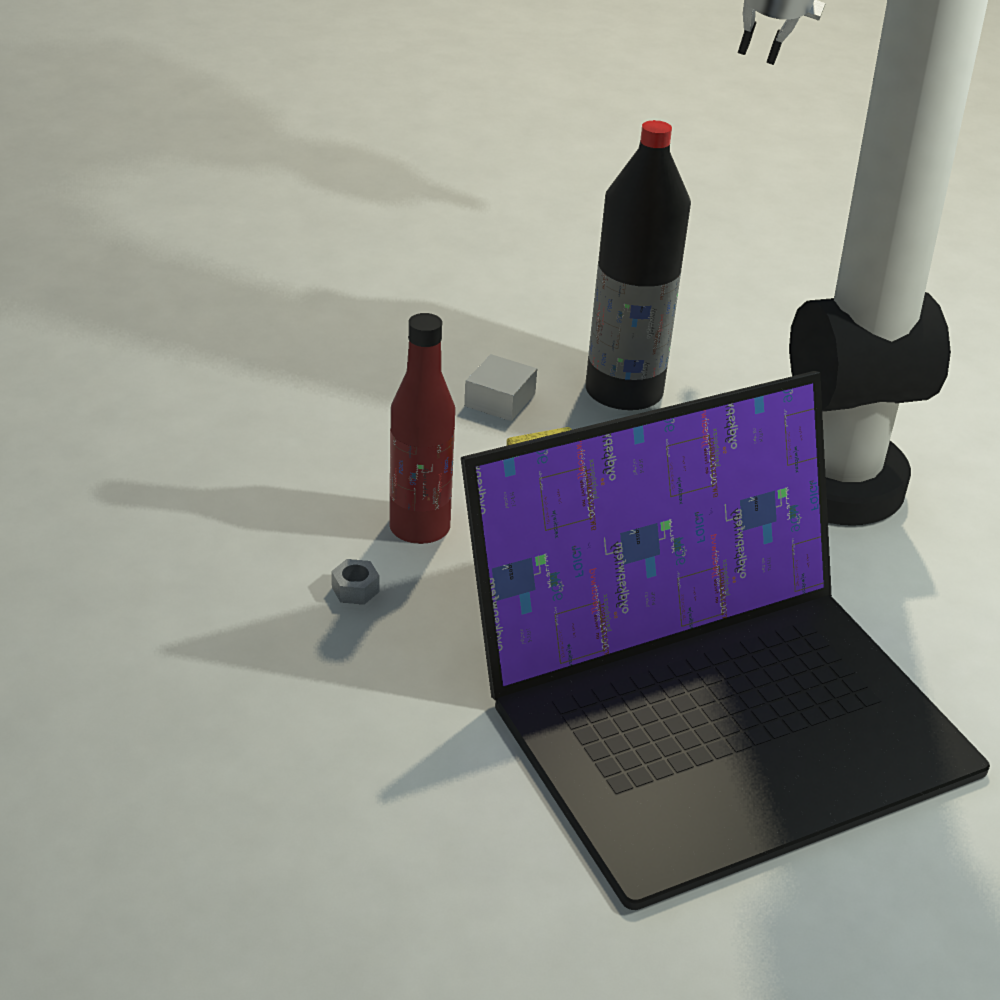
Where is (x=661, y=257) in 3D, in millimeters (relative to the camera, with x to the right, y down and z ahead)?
(165, -247, 1558)

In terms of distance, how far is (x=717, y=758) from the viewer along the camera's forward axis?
1257 millimetres

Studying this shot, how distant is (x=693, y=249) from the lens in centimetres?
196.6

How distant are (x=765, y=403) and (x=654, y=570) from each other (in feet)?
0.580

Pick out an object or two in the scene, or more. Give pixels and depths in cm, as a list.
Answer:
- bottle (422, 440): 139.7 cm

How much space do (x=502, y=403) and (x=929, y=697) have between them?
21.59 inches

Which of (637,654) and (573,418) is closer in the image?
(637,654)

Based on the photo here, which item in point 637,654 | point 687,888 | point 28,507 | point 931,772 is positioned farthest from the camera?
point 28,507

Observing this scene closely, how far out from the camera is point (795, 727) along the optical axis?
1.289 m

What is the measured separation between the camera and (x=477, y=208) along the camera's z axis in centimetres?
202.4

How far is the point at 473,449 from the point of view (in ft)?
5.245

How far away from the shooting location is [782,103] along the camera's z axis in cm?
234.9

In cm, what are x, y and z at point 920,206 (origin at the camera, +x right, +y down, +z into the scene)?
(37.2, -26.0, 135.4)

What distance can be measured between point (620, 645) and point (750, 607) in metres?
0.136

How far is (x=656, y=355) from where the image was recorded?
1.636m

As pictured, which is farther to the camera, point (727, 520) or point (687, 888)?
point (727, 520)

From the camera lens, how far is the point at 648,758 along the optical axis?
1253mm

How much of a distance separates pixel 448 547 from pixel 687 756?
33.8 cm
